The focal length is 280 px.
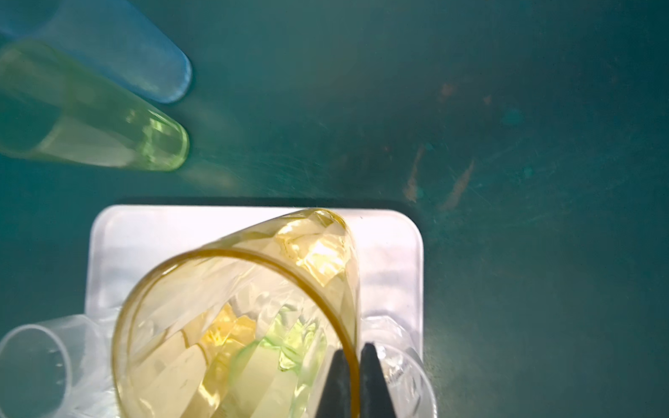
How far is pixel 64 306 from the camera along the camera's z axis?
0.372 meters

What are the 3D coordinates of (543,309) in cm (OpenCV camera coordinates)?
(19.8, 8.9, 26.4)

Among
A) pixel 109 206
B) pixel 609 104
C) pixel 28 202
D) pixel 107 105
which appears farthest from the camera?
pixel 28 202

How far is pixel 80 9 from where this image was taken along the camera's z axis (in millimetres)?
223

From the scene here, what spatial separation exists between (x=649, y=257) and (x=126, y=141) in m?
0.487

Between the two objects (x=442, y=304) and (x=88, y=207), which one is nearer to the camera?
(x=442, y=304)

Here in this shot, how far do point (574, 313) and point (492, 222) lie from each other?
0.105 m

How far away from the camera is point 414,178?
0.963 ft

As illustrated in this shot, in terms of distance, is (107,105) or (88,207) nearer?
(107,105)

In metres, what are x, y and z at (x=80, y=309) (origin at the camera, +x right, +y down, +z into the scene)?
(-0.311, 0.115, 0.367)

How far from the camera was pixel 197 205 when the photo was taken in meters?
0.342

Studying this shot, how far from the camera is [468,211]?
0.282 metres

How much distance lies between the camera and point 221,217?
0.331 meters

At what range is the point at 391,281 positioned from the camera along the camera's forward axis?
0.954 ft

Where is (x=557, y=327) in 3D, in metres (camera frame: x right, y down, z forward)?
(0.209, 0.104, 0.261)

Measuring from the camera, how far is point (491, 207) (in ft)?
0.910

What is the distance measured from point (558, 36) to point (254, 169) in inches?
13.49

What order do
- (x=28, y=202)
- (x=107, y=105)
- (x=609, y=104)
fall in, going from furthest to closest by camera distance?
(x=28, y=202) > (x=609, y=104) > (x=107, y=105)

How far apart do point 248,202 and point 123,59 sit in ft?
0.556

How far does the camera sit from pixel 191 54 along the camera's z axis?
13.94 inches

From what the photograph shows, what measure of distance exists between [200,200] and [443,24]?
327 millimetres

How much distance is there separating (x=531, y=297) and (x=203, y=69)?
43.0 cm

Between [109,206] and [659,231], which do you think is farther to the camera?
[109,206]
